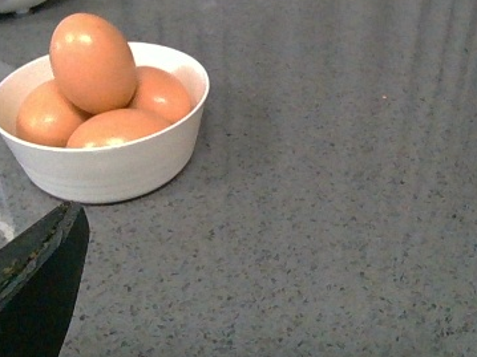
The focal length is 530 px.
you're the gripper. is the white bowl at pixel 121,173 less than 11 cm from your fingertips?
no
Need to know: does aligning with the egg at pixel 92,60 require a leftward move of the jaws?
yes
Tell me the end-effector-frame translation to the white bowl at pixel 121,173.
7.1 cm to the left, 9.0 cm down, 13.0 cm forward
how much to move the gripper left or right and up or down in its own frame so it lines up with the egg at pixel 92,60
8.9 cm to the left, 4.7 cm down
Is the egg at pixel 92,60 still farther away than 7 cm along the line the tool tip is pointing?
yes
